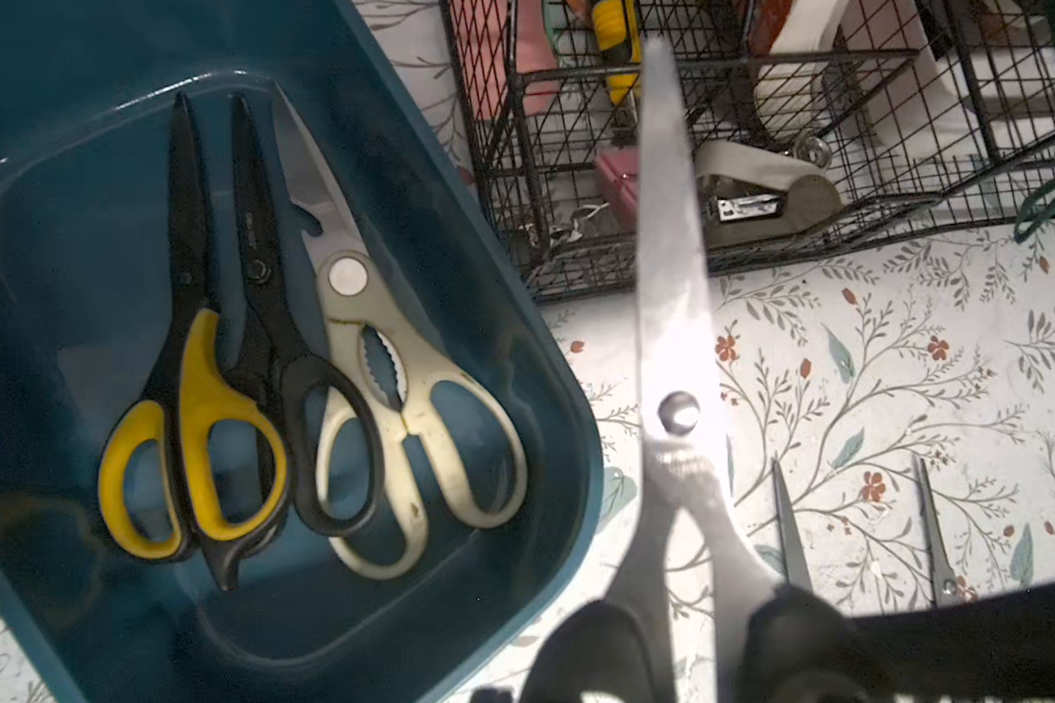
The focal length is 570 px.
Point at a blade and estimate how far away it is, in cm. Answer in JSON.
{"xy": [312, 184], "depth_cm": 23.6}
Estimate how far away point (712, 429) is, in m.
0.089
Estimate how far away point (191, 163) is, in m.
0.225
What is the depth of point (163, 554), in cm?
19.5
